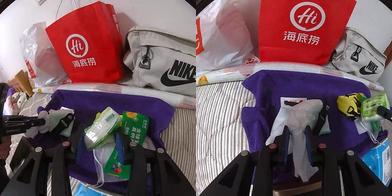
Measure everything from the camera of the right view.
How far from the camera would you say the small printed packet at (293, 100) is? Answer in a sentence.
The small printed packet at (293, 100) lies at roughly 19.8 cm from the camera.

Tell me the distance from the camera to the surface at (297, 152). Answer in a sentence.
The distance between the lens and the surface at (297, 152) is 10.2 cm.

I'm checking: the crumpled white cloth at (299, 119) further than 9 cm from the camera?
Yes

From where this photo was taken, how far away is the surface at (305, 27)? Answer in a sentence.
From the lens, the surface at (305, 27) is about 18.1 cm away.

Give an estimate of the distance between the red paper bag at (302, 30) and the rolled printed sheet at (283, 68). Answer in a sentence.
The real-world distance between the red paper bag at (302, 30) and the rolled printed sheet at (283, 68) is approximately 11.5 cm.

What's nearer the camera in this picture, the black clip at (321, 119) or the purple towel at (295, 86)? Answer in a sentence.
Out of the black clip at (321, 119) and the purple towel at (295, 86), closest to the camera is the black clip.

